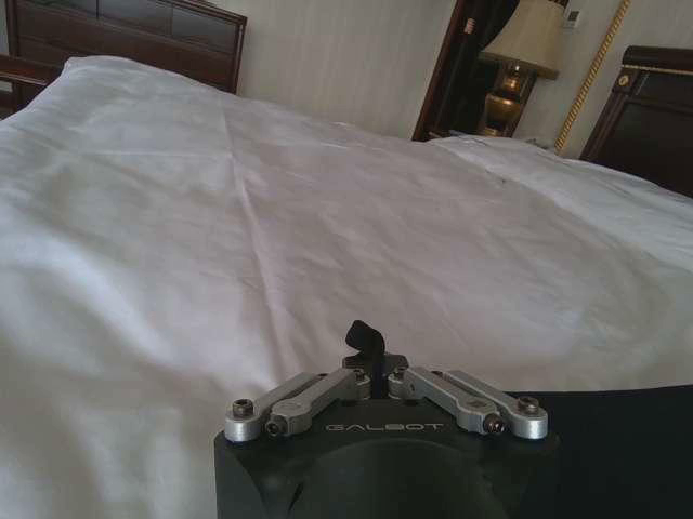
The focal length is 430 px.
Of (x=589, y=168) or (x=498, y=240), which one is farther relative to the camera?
(x=589, y=168)

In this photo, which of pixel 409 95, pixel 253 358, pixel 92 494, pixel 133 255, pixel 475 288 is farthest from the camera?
pixel 409 95

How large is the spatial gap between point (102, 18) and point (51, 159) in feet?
7.747

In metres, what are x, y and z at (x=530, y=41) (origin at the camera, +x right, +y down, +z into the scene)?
(0.910, -1.126, 2.131)

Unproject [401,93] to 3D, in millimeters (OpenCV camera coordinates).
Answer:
(429, -1413, 3498)

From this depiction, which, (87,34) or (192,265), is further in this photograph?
(87,34)

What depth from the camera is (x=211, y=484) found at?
182 millimetres

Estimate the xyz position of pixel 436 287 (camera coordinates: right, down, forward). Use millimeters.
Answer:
(90, 22, 437)

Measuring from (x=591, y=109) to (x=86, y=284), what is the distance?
8.015ft

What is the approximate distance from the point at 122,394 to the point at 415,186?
0.655 meters

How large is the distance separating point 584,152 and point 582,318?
1925 millimetres

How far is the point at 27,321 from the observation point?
0.242 metres

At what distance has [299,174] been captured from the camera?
2.120 ft

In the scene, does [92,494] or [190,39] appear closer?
[92,494]

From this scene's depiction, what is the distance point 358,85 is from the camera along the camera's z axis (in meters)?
3.357

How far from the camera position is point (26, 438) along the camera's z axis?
0.177 meters

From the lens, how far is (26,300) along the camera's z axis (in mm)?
257

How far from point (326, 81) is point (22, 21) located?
6.101 feet

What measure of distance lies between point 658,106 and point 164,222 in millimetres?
2152

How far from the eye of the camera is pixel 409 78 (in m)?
3.462

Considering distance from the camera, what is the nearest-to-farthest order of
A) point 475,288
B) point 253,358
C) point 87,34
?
point 253,358 < point 475,288 < point 87,34

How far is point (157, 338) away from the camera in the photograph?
10.05 inches

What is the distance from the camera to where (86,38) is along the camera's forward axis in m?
2.269
